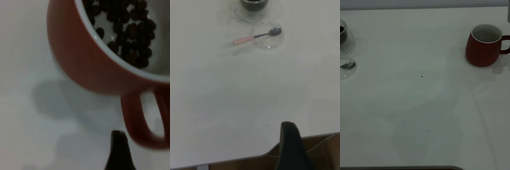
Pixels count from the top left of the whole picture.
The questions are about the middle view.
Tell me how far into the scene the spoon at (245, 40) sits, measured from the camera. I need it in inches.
22.3 in

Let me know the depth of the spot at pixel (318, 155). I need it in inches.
45.4 in

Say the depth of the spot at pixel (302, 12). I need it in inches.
24.0 in

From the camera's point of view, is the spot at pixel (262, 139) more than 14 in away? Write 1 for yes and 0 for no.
1

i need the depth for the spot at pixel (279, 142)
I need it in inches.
17.9 in

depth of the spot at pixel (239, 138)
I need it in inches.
18.0 in

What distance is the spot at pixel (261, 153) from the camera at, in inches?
17.5 in

